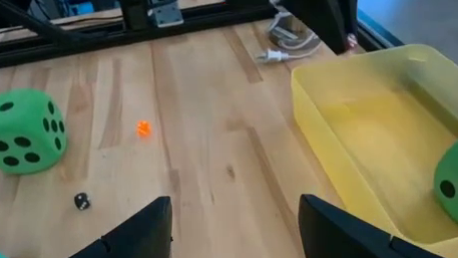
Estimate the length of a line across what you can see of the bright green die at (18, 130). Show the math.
True span ≈ 9.9 cm
Endpoints: (8, 92), (30, 172)
Span in the image = √((30 − 8)² + (172 − 92)²) = 83 px
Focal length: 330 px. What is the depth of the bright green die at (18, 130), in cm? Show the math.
Depth = focal length × true span ÷ span in the image = 330 × 9.9 ÷ 83 = 39.4 cm
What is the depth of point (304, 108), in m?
0.386
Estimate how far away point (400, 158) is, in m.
0.376
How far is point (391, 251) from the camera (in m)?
0.068
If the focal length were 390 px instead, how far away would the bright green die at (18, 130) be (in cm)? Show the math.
Depth = focal length × true span ÷ span in the image = 390 × 9.9 ÷ 83 = 46.5 cm
